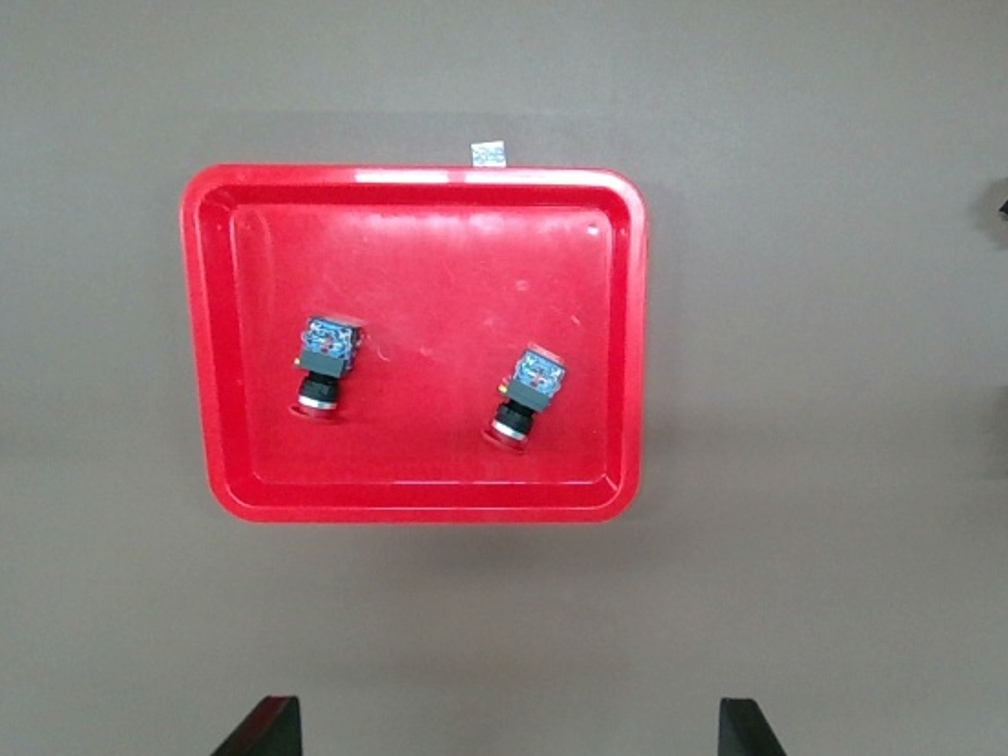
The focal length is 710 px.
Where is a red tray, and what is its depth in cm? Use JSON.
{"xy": [461, 265], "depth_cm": 53.6}
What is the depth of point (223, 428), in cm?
53.7
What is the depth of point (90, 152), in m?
0.51
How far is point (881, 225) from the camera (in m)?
0.54
